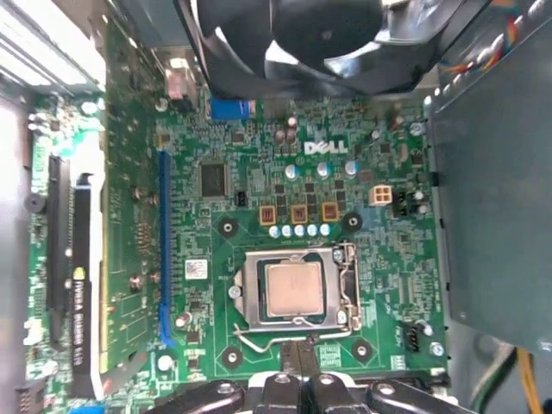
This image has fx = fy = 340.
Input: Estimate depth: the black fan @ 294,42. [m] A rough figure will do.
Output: Estimated at 0.12 metres.
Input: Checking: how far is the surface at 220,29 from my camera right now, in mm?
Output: Estimated at 124 millimetres.
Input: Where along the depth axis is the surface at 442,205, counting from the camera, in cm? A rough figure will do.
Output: I'd estimate 21 centimetres.
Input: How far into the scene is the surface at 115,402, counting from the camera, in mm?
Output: Looks like 193 millimetres.
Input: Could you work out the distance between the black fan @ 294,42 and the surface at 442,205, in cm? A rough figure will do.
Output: Just about 15 centimetres.
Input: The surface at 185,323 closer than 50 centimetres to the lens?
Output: Yes
